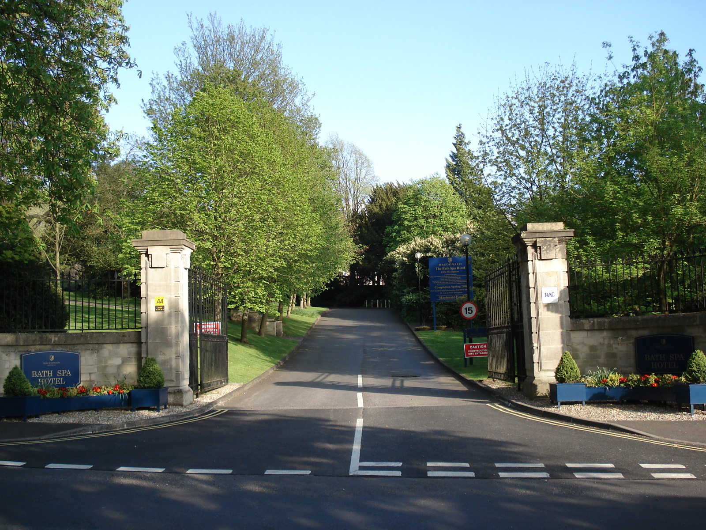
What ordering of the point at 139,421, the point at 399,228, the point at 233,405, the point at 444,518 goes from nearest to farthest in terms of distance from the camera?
the point at 444,518, the point at 139,421, the point at 233,405, the point at 399,228

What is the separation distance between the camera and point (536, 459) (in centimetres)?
743

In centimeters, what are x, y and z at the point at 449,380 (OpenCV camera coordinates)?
(308, 366, 1794)

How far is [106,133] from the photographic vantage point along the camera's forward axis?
517 inches

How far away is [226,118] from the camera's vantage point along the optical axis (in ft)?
75.2

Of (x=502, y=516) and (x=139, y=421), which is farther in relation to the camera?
(x=139, y=421)

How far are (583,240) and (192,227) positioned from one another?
14.2 metres

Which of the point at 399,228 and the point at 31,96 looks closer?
the point at 31,96

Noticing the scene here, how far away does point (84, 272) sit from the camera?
34.1 m

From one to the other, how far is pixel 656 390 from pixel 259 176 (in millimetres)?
16893

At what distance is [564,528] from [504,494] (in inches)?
42.6

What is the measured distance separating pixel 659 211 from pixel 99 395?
15.2 meters

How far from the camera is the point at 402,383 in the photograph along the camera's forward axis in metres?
17.0

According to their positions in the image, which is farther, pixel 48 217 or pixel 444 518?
pixel 48 217

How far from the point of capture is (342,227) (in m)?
48.3

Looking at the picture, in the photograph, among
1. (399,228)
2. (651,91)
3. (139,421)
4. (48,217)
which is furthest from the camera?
(399,228)

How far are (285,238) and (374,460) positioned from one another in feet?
58.9

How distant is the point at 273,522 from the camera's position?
5.20 m

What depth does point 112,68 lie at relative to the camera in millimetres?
12617

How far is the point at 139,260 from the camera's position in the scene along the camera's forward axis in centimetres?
2119

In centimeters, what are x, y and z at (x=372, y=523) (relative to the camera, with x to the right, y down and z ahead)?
(18, 236, 515)

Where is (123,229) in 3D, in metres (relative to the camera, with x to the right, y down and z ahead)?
(-8.81, -1.38, 21.67)

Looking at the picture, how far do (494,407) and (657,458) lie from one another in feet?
15.7
